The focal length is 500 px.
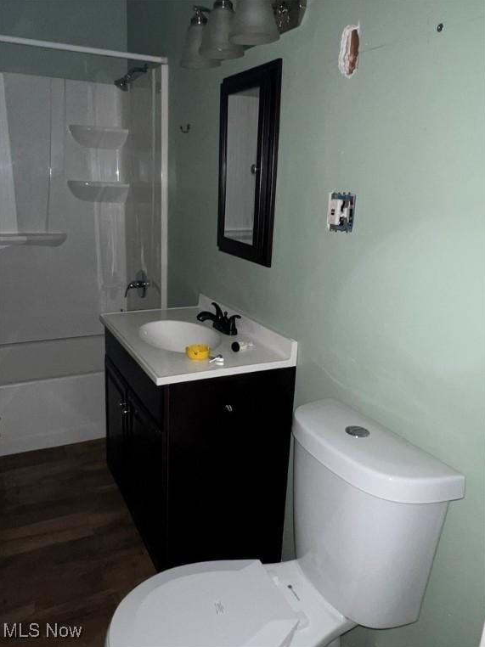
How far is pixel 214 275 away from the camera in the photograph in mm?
2203

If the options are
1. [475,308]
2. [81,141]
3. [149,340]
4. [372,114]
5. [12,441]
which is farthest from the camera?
[81,141]

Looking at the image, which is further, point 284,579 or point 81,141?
point 81,141

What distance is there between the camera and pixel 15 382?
2.48 meters

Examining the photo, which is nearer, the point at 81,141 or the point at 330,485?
the point at 330,485

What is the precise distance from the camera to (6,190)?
9.75 feet

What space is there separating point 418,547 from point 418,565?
0.20ft

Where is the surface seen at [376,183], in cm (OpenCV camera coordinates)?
(34, -35, 127)

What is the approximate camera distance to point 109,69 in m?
2.94

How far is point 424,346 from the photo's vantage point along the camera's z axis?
1171 mm

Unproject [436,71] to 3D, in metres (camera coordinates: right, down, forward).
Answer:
(0.42, -0.54, 1.08)

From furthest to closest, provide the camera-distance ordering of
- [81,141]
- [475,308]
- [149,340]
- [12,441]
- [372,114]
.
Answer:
[81,141] > [12,441] > [149,340] > [372,114] > [475,308]

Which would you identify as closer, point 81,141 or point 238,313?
point 238,313

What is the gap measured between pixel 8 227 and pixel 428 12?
266cm

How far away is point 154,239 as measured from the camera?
2.77 meters

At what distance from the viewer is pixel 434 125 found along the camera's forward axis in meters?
1.09

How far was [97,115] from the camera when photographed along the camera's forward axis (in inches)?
120

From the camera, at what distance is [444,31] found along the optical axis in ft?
3.45

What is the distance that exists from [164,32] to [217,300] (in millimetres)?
1448

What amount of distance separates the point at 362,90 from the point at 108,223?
2.22 meters

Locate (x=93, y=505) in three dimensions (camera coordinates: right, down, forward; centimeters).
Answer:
(-66, 80, 220)

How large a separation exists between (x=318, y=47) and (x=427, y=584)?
146 centimetres

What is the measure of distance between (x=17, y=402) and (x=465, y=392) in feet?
6.94
